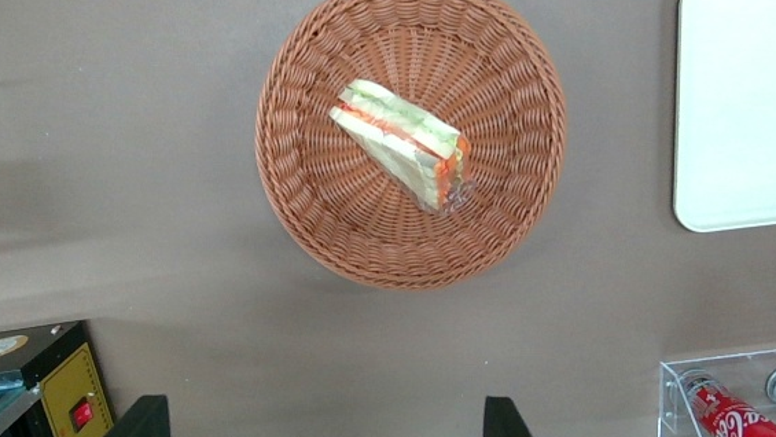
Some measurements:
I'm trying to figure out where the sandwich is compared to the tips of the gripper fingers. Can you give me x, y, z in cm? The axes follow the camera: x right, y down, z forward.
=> [3.8, -12.8, 28.5]
